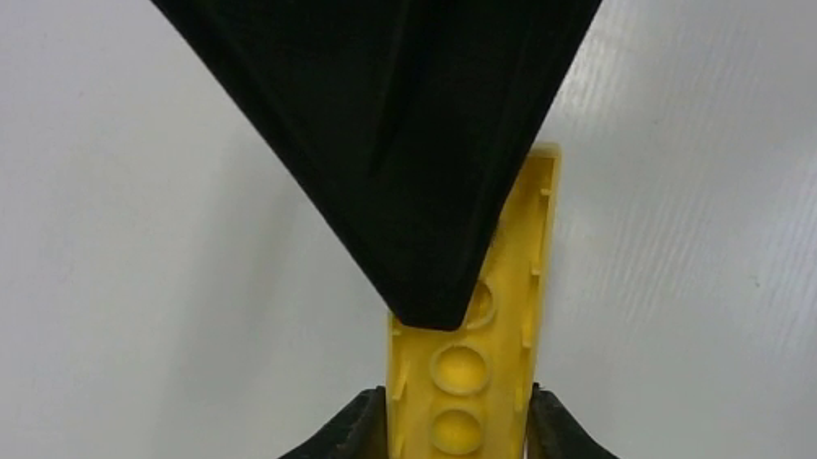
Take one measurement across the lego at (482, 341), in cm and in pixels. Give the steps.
True size ≈ 3.1 cm
Opposite edges: (390, 331), (536, 348)
Size in the image = √((536 - 390)² + (348 - 331)²) = 147 px
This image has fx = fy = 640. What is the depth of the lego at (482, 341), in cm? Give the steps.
Distance from the camera = focal length × true size / size in the image = 640 × 3.1 / 147 = 13.5 cm
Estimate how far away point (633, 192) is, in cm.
32.5
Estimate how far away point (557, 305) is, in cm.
32.8
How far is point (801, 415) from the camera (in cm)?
32.1
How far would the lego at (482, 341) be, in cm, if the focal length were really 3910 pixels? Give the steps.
Distance from the camera = focal length × true size / size in the image = 3910 × 3.1 / 147 = 82.5 cm
